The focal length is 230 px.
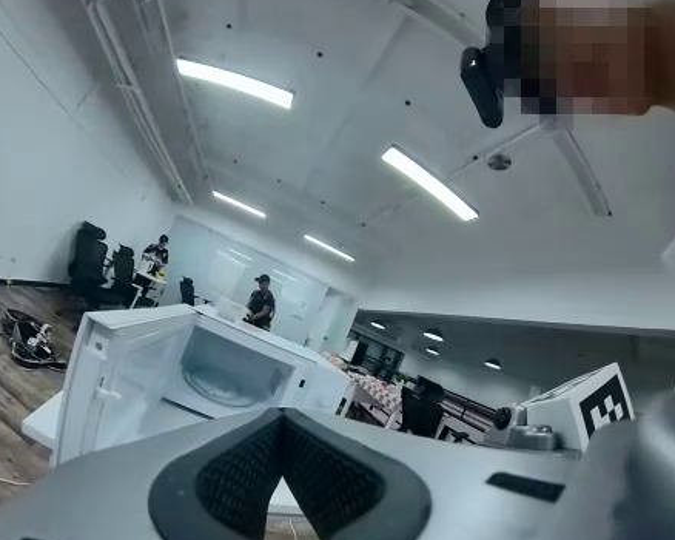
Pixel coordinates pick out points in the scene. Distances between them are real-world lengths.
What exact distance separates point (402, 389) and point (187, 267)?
17.151 ft

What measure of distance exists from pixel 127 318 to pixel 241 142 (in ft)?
16.004

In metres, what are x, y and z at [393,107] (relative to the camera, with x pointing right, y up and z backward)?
(0.733, 1.910, -2.565)

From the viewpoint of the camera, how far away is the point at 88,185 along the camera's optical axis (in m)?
2.018

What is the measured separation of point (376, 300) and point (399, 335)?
121.5 centimetres

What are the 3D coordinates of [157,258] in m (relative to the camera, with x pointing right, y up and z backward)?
(-3.040, 0.275, -3.246)

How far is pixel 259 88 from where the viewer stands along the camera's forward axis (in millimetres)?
1768

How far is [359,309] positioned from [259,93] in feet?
16.758

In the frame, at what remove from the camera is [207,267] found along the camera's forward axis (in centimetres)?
507.2

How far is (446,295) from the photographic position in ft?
13.058

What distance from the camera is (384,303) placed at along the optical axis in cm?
533.5

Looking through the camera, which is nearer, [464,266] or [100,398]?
[100,398]

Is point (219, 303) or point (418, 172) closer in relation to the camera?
point (219, 303)

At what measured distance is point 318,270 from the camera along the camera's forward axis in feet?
19.563

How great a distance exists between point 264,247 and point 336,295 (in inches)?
88.10

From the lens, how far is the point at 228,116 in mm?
3375

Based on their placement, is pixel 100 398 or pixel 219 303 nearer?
pixel 100 398

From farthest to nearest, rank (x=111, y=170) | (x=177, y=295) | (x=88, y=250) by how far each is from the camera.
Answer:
(x=177, y=295) → (x=111, y=170) → (x=88, y=250)

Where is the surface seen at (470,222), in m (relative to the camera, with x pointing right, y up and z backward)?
(2.239, 0.801, -3.838)

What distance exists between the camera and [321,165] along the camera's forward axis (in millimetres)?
4102

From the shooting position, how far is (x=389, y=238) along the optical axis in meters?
5.559

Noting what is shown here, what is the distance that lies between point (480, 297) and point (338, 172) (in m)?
3.069

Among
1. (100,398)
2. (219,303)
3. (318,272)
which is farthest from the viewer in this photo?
(318,272)
